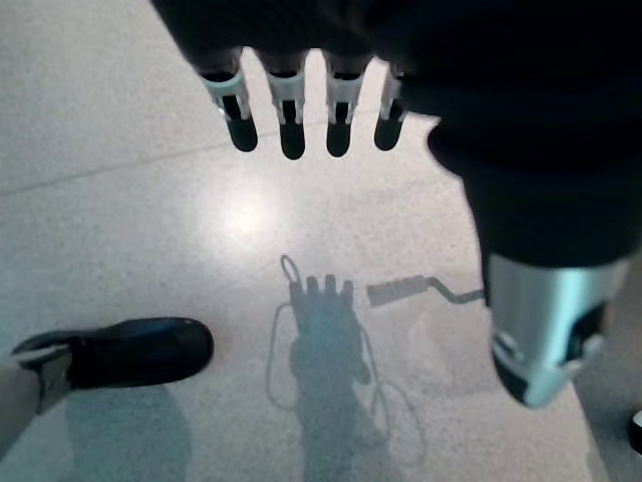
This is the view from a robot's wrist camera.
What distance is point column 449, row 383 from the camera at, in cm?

40.3

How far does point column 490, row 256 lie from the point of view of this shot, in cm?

7.8

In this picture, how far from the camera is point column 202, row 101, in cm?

42.4

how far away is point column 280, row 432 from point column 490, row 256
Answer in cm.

36.1

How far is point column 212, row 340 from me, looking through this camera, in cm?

36.3

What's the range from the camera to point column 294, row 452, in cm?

36.2

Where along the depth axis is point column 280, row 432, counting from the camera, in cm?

36.3

